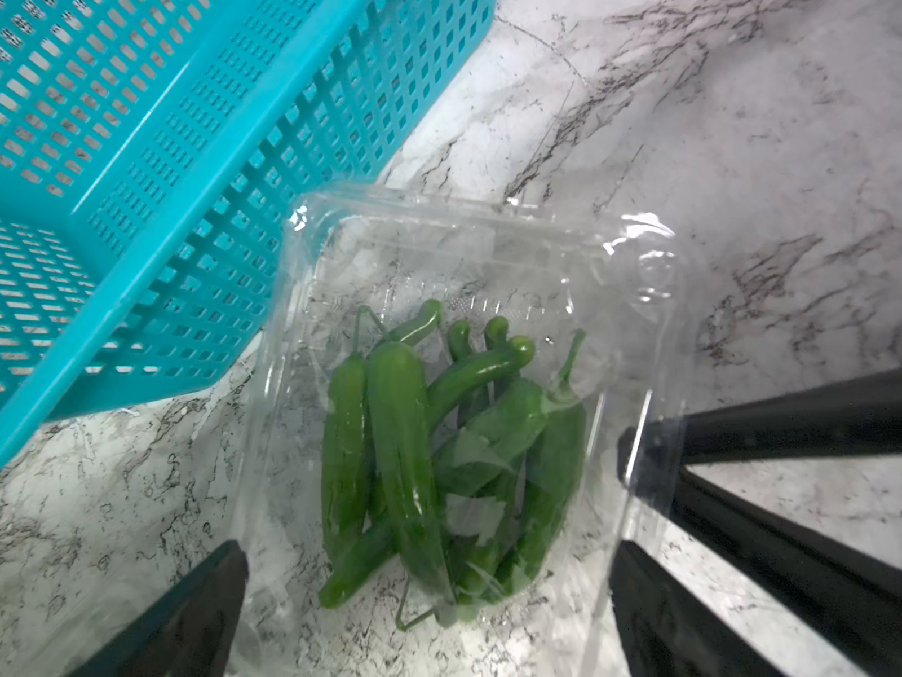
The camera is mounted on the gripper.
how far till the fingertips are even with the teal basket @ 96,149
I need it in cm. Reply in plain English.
The approach-axis offset between the TCP and the teal basket @ 96,149 is 24.3 centimetres.

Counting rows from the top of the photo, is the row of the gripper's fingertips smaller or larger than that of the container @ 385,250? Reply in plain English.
The row number is larger for the gripper's fingertips.

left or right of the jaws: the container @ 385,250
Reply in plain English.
To reach the container @ 385,250, the hand has to go left.

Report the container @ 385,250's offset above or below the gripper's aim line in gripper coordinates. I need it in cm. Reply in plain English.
The TCP, moving up or down in the end effector's frame to center on the container @ 385,250, needs to go 3.8 centimetres up.

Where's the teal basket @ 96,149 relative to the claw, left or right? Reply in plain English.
The lateral correction needed for the teal basket @ 96,149 is to the left.

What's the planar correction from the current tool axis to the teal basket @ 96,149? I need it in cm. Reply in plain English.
In the gripper's frame, pointing the fingers straight at the teal basket @ 96,149 calls for a shift of 23.3 centimetres to the left and 8.2 centimetres up.

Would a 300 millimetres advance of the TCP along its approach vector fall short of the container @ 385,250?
no

